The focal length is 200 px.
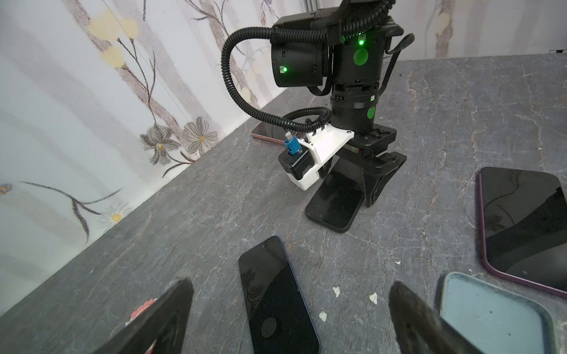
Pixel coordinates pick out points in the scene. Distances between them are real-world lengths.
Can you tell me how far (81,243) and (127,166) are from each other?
0.20 m

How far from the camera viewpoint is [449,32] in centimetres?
55.5

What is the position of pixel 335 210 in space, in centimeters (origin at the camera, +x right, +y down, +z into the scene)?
(6.8, 5.0, 29.9)

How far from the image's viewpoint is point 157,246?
0.38 metres

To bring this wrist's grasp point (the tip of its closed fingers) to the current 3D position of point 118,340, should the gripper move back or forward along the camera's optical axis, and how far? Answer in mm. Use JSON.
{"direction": "back", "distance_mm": 36}

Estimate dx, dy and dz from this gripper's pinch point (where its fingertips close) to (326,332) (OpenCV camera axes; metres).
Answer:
(0.039, 0.108, 0.119)

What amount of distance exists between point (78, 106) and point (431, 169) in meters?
0.69

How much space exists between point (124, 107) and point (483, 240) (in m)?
0.69

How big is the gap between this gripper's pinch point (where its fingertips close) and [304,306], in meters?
0.16

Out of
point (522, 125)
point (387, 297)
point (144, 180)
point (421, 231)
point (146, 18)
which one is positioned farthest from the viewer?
point (144, 180)

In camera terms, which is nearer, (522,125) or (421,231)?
(421,231)

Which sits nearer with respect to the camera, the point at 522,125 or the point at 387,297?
the point at 387,297

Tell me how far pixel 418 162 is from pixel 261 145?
346mm

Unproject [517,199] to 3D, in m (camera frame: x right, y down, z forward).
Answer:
(0.272, 0.028, 0.236)

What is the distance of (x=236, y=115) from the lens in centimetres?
67.0

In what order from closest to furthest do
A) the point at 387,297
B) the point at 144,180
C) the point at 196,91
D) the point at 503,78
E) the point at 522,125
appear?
the point at 387,297, the point at 522,125, the point at 503,78, the point at 144,180, the point at 196,91

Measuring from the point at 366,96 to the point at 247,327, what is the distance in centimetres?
29.6

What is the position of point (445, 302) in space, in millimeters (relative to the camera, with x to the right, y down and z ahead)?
(155, 120, 198)

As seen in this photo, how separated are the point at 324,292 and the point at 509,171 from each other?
286 millimetres

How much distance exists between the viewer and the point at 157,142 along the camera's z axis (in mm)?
534

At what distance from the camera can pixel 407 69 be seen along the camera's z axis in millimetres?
545

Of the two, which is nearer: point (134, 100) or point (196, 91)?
point (134, 100)

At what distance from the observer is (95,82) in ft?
1.41

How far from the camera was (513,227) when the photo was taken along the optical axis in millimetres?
218

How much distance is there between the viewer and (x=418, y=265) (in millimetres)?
227

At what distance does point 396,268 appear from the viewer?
0.23 meters

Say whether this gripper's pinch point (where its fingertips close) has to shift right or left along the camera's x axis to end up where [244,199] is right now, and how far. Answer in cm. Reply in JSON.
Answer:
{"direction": "left", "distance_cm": 9.0}
